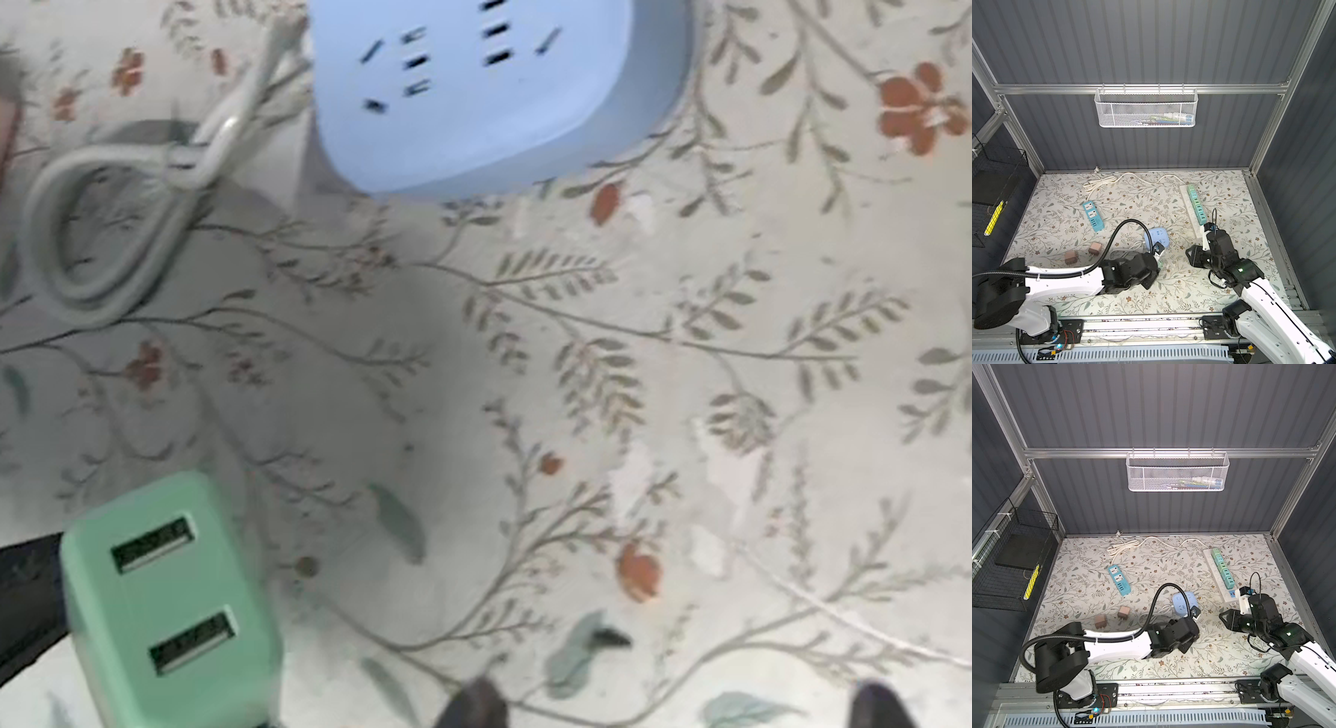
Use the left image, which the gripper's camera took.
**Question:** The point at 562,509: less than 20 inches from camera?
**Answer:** Yes.

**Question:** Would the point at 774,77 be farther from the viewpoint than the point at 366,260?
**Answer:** No.

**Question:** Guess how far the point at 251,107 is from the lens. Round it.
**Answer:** Approx. 12 inches.

